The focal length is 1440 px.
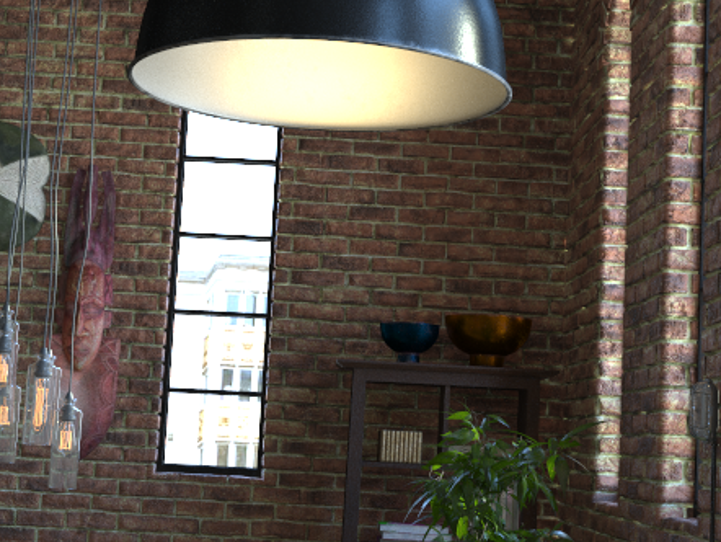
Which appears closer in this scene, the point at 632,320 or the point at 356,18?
the point at 356,18

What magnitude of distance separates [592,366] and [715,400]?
157 cm

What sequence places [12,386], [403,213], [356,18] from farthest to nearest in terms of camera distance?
1. [403,213]
2. [12,386]
3. [356,18]

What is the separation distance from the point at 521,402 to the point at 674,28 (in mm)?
1768

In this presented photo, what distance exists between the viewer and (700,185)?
4.09m

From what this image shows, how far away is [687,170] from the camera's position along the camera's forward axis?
409 cm

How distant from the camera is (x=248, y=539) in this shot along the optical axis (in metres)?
5.51

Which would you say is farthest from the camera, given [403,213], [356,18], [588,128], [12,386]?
[403,213]

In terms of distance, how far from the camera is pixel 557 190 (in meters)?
5.71

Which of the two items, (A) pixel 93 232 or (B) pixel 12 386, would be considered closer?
(B) pixel 12 386

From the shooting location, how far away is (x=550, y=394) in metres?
5.62

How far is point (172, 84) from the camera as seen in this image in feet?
6.91

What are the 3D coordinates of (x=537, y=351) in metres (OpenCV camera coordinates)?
(0.69, 0.32, 5.64)

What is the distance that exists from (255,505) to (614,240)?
1.71 m

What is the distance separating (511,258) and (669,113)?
163 cm

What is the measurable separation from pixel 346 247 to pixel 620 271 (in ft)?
3.83

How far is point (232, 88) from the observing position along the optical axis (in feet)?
7.19

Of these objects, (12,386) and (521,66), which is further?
(521,66)

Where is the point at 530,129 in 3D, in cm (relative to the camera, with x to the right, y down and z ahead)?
(68, -56, 574)

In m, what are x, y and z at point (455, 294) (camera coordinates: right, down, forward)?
(0.38, 0.09, 5.66)

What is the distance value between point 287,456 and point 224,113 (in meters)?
3.51

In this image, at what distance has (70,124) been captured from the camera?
5680 millimetres

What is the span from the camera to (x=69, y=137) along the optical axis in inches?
223
